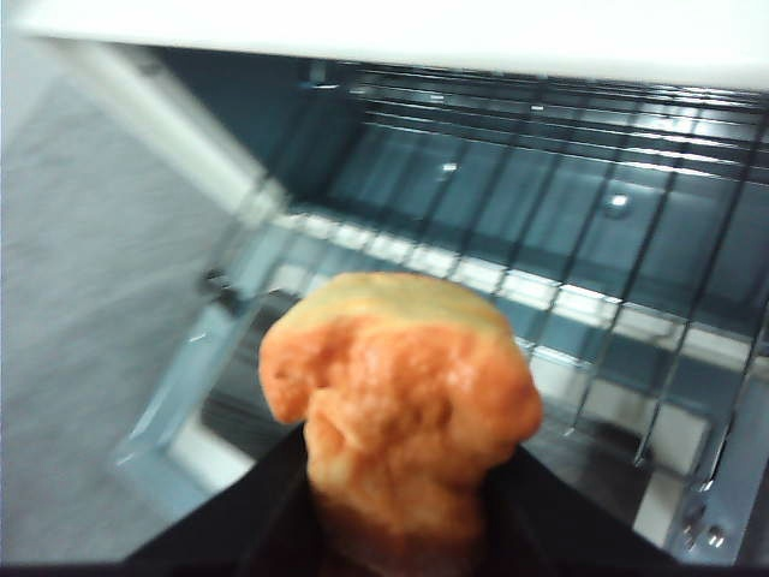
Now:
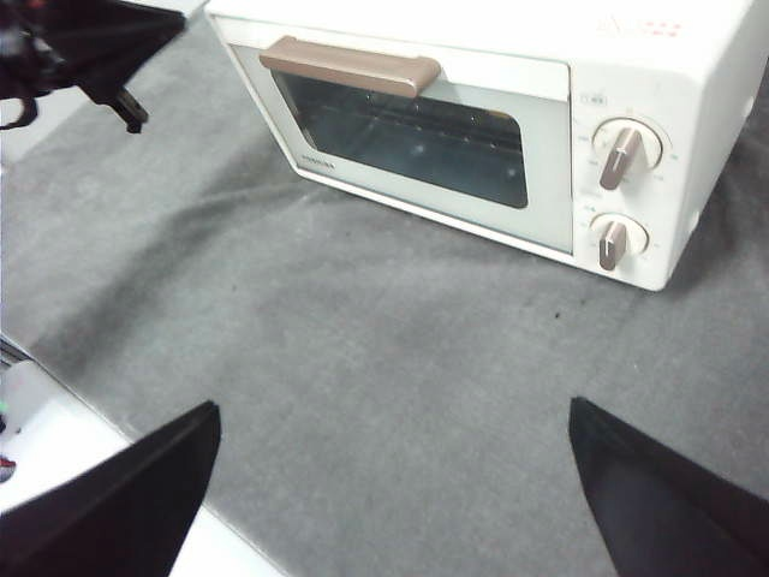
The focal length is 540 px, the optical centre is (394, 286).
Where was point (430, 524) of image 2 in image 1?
out of view
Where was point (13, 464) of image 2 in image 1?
out of view
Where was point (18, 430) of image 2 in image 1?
out of view
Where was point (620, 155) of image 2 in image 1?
out of view
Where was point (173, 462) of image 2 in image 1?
on the gripper
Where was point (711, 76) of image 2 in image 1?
out of view
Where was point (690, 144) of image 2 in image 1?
out of view
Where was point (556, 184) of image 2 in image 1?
out of view
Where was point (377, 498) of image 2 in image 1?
out of view
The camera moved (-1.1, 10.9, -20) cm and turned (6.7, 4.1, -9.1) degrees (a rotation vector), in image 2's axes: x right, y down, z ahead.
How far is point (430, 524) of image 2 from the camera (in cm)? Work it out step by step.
In image 1: out of view, so can't triangulate
Estimated depth: about 35.8 cm
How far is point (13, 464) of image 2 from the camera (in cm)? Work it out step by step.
In image 1: out of view, so can't triangulate
Estimated depth: about 47.3 cm
